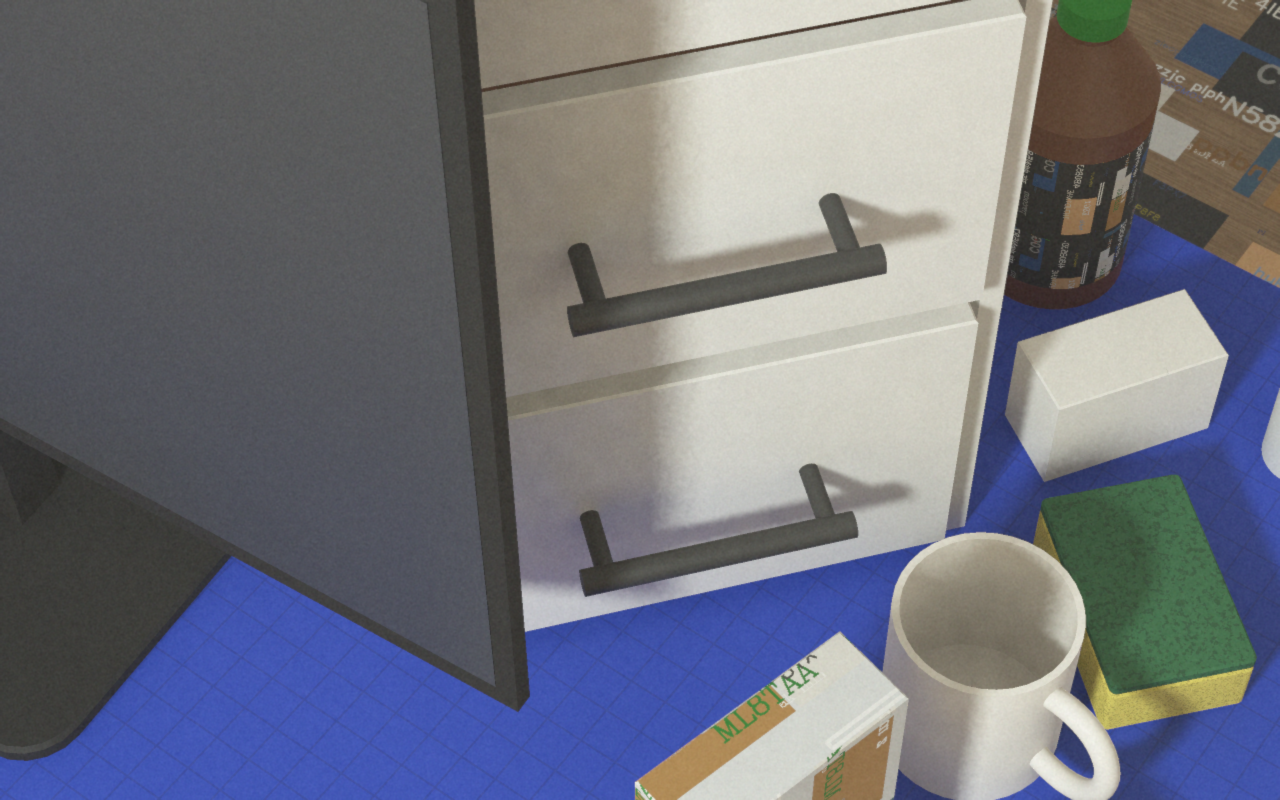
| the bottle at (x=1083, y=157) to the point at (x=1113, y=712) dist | 23.9 centimeters. |
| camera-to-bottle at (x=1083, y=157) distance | 111.1 centimeters. |
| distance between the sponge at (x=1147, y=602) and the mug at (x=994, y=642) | 6.5 centimeters. |
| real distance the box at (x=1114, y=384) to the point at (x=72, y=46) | 50.1 centimeters. |
